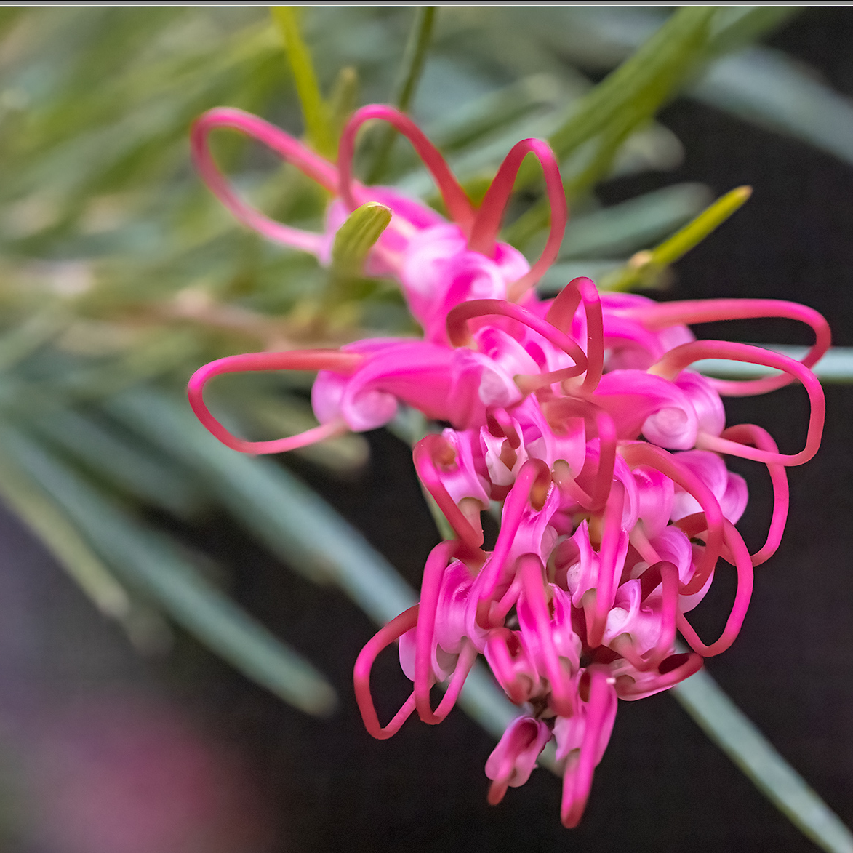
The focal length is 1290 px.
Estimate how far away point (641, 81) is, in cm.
8.3
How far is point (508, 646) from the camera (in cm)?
6.9
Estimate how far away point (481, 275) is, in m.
0.075
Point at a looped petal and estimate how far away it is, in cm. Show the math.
Pixel: (742, 313)
Opposite edges: (640, 311), (829, 346)
Size in pixels = √((829 - 640)² + (346 - 311)²) = 192 px
Actual size ≈ 1.1 cm
Distance from the camera = focal length × actual size / size in pixels = 1290 × 1.1 / 192 = 7.4 cm
